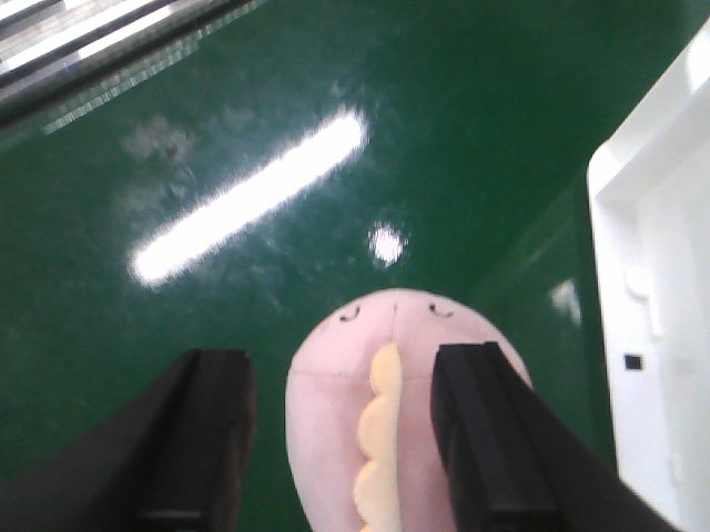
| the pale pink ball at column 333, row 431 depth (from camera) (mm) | 157 |
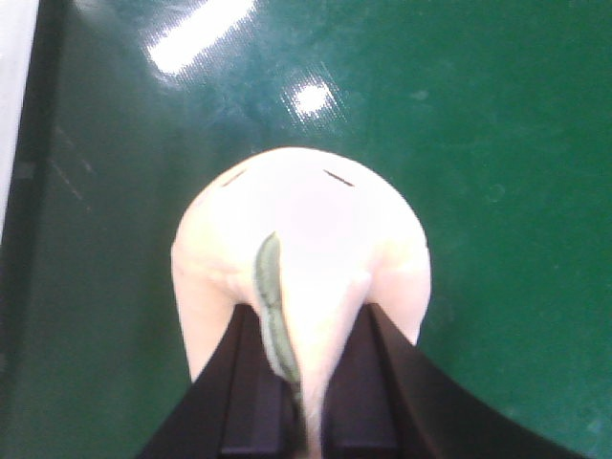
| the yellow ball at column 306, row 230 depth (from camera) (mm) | 105 |
